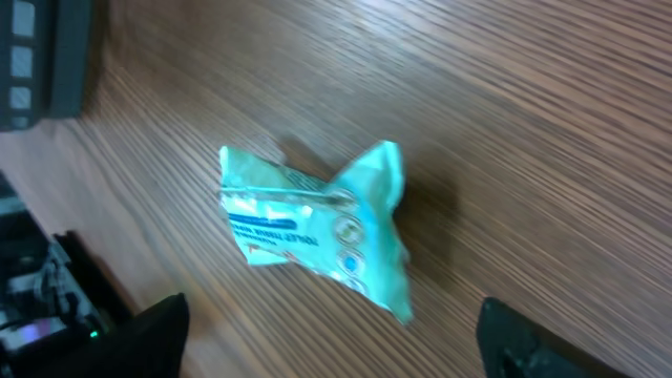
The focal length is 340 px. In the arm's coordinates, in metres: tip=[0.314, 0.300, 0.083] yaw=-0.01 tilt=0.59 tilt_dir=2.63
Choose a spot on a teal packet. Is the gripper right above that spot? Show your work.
Teal packet: pixel (309, 222)
Spot straight below the gripper: (407, 247)
Offset right in the image ≈ -0.043 m
Offset up in the image ≈ 0.009 m
Image right, in the arm's axes = (cos(yaw), sin(yaw)) = (cos(-0.01), sin(-0.01)) = (1.000, -0.010)
Image up, in the arm's axes = (-sin(yaw), cos(yaw)) = (0.010, 1.000)
Move = offset right * image right + offset up * image up = -0.043 * (1.000, -0.010) + 0.009 * (0.010, 1.000) = (-0.043, 0.009) m
Goal = tip + move = (0.314, 0.300) + (-0.043, 0.009) = (0.271, 0.309) m
Length of the move = sqrt((-0.043)^2 + 0.009^2) = 0.044 m
Lined up (within 0.02 m)? 0.044 >= 0.02, so no
